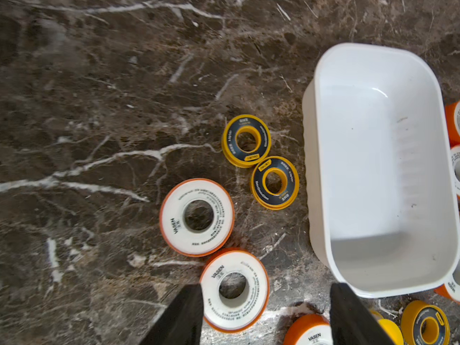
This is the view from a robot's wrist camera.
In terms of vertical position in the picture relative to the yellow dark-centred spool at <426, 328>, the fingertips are further up.
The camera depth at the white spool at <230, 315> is 23 cm.
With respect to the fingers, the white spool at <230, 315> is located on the left.
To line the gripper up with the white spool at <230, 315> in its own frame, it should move 3 cm to the left and 14 cm down.
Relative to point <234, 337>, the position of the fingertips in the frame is higher.
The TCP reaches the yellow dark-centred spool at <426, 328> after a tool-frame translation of 21 cm to the right, 23 cm down and 12 cm forward.
